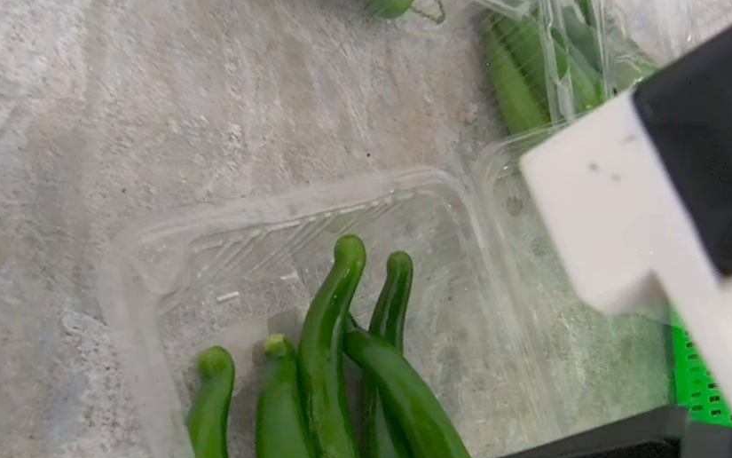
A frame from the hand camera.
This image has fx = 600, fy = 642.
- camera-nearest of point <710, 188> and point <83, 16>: Point <710, 188>
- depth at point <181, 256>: 8.2 in
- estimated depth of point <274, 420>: 7.6 in
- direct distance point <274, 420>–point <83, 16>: 5.7 in
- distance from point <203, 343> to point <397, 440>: 2.9 in
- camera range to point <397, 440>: 8.2 in
